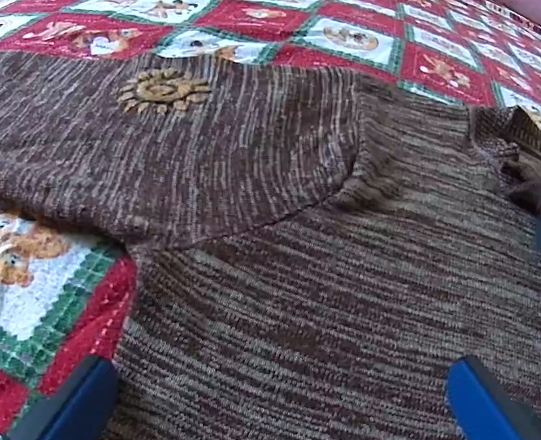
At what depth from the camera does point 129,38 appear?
0.286 m

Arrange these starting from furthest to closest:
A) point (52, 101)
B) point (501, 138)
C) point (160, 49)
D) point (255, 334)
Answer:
1. point (160, 49)
2. point (501, 138)
3. point (52, 101)
4. point (255, 334)

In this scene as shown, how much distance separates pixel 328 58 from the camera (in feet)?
0.953

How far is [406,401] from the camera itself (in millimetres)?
111

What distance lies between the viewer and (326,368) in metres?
0.116

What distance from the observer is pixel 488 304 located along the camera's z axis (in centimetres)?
14.1

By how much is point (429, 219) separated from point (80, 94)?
20.8 cm

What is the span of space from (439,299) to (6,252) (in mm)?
168

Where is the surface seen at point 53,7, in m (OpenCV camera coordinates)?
(-0.232, -0.231, 0.338)

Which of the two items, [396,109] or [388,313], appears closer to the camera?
[388,313]

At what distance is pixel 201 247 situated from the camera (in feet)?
0.463

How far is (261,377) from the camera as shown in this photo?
111mm

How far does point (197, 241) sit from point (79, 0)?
14.85 inches

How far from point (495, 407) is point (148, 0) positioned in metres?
0.433

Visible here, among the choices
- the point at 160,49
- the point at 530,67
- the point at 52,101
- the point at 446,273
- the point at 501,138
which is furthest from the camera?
the point at 530,67

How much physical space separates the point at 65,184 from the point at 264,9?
29.9cm

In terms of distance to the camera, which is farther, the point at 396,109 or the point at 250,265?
the point at 396,109

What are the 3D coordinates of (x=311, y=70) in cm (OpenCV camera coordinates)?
(2.7, -9.9, 25.1)

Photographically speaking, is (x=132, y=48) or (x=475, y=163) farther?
(x=132, y=48)

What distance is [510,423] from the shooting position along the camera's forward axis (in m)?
0.067

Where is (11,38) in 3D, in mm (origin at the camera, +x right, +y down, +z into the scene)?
(-234, -167, 278)

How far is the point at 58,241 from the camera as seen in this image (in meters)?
0.139

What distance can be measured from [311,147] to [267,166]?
29mm
